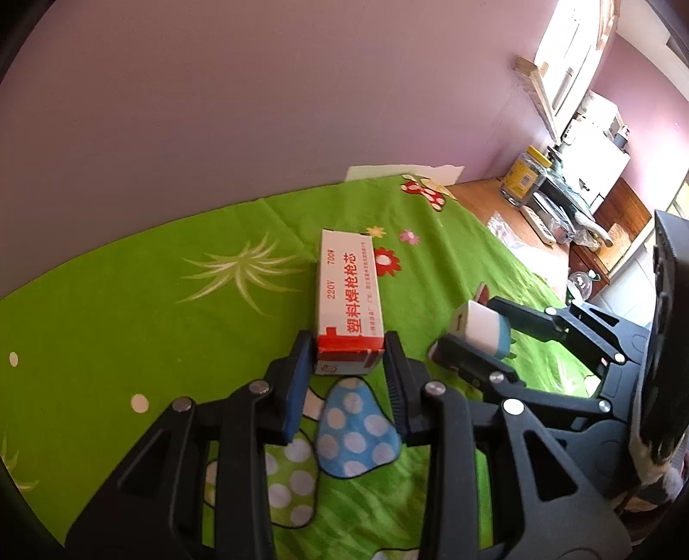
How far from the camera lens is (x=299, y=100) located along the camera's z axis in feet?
0.513

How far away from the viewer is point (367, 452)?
0.106 meters

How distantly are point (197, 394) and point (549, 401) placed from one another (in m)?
0.160

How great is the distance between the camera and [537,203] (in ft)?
1.822

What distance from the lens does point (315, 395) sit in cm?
12.0

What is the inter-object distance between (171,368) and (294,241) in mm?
116

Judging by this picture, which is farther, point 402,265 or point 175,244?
point 402,265

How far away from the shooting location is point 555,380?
16.8cm

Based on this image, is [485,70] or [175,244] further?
[485,70]

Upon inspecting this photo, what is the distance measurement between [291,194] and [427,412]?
0.194 m

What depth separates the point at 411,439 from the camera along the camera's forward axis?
6.5 centimetres

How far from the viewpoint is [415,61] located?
0.182 m

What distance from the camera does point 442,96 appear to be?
24.4cm

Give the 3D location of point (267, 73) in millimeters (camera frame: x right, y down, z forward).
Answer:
(-49, -120, 125)

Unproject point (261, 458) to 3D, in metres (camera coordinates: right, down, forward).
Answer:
(-0.022, 0.049, 0.054)

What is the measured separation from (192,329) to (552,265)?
1.919ft

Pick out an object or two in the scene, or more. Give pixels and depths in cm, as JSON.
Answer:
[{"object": "green cloth", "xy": [129, 302], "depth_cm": 11.1}, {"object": "yellow-lidded jar", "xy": [523, 177], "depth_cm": 50.5}, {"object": "charger", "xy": [478, 323], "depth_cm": 14.4}]

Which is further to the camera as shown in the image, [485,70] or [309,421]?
[485,70]
